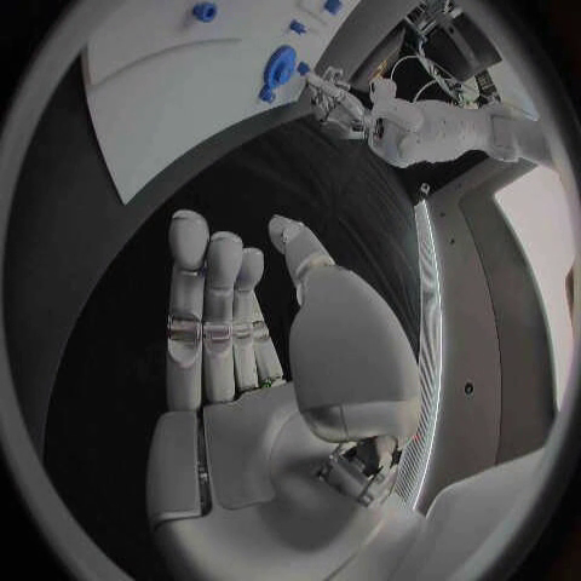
Q1. Which is nearer to the camera, would you say: pixel [401, 212] or pixel [378, 258]?
A1. Pixel [378, 258].

Q2. Can you tell me whether pixel [177, 166] or pixel [350, 211] is closer to the camera?
A2. Pixel [177, 166].

Q3. What is the depth value of pixel [301, 136]?
A3. 104.8 centimeters.

Q4. What distance separates pixel [305, 219] from the camera?
A4. 87.9 centimeters.

Q5. Tell me the distance between the camera and pixel [352, 191].
A5. 121.3 centimeters.

Q6. Please give distance of pixel [352, 191] from pixel [378, 258].
A6. 49.3 centimeters.

Q7. Please estimate how far pixel [177, 166] lies from pixel [305, 219].
A7. 77.7 centimeters.

